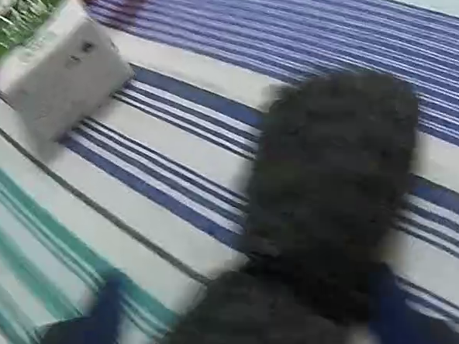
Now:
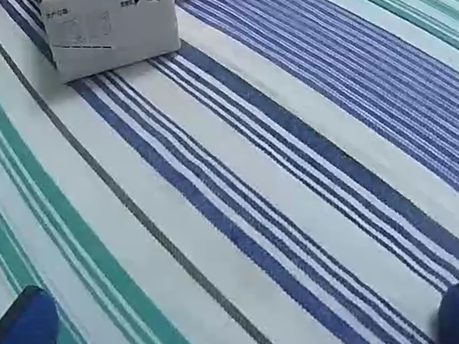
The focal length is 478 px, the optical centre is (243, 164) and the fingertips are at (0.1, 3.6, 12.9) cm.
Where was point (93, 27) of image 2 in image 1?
[53, 94]
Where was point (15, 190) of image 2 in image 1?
[40, 244]
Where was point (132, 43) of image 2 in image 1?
[91, 90]
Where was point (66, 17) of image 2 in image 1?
[27, 96]
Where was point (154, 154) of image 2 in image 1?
[136, 180]
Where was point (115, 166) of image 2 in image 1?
[109, 200]
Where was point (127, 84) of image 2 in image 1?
[101, 124]
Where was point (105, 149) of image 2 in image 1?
[98, 189]
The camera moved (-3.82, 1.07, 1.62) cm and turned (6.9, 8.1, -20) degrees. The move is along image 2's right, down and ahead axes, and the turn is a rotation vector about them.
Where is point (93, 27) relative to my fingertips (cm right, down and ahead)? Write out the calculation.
In image 1: (53, 94)
Lens distortion: significant, but it mostly cancels in the depth
Corrected for the turn = (53, 94) rotated by (-6.9, -8.1, 20) degrees = (4, 73)
Shift in x = 4 − 93 = -89 px
Pixels from centre = 4 − 243 = -239 px
Depth = (focal length × move right − pixels from centre × move ahead) ÷ shift = (478 × (-3.82) − (-239) × 1.62) ÷ (-89) = (-1825.96 − (-387.18)) ÷ (-89) = -1438.78 ÷ (-89) = 16.2 cm
Right of the camera ≈ -5.4 cm
Down from the camera ≈ -5.0 cm
From the fingertips = (right, down, depth) − fingertips = (-5.4, -5.0, 16.2) − (0.1, 3.6, 12.9) = (-5.5, -8.6, 3.3) cm
Between the fingers? no
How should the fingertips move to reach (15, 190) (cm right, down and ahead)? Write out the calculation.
In image 1: (40, 244)
Lens distortion: significant, but it mostly cancels in the depth
Corrected for the turn = (40, 244) rotated by (-6.9, -8.1, 20) degrees = (-77, 217)
Shift in x = -77 − 15 = -92 px
Pixels from centre = -77 − 243 = -320 px
Depth = (focal length × move right − pixels from centre × move ahead) ÷ shift = (478 × (-3.82) − (-320) × 1.62) ÷ (-92) = (-1825.96 − (-518.4)) ÷ (-92) = -1307.56 ÷ (-92) = 14.2 cm
Right of the camera ≈ -7.4 cm
Down from the camera ≈ 0.8 cm
From the fingertips = (right, down, depth) − fingertips = (-7.4, 0.8, 14.2) − (0.1, 3.6, 12.9) = (-7.5, -2.8, 1.3) cm
Between the fingers? no
